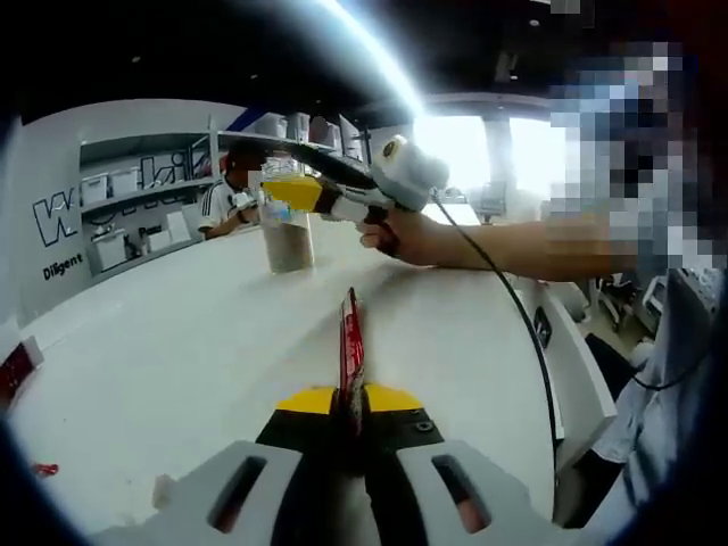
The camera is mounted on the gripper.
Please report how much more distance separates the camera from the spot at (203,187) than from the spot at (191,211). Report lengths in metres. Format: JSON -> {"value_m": 0.71}
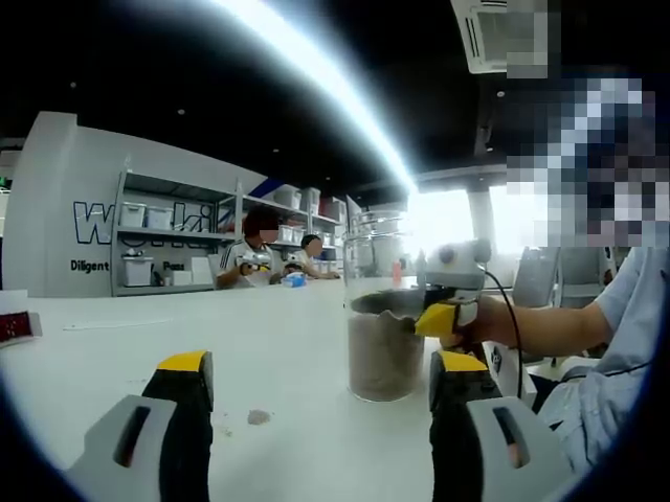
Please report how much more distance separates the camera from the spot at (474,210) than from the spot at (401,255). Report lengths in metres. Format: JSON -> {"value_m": 3.93}
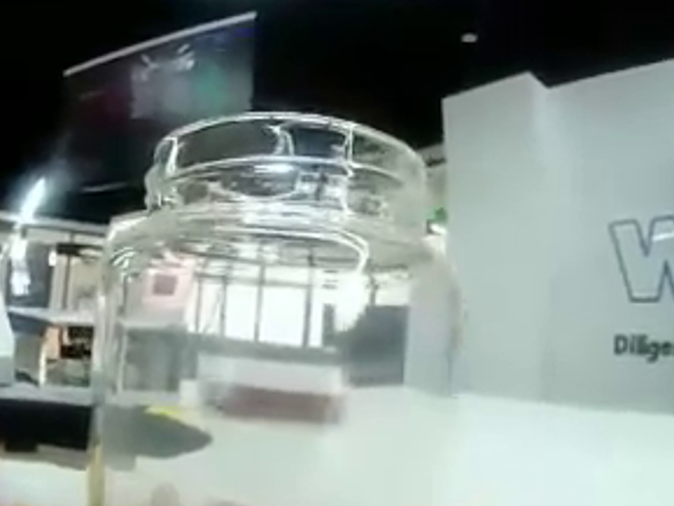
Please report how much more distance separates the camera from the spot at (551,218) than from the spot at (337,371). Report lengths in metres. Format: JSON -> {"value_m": 2.59}
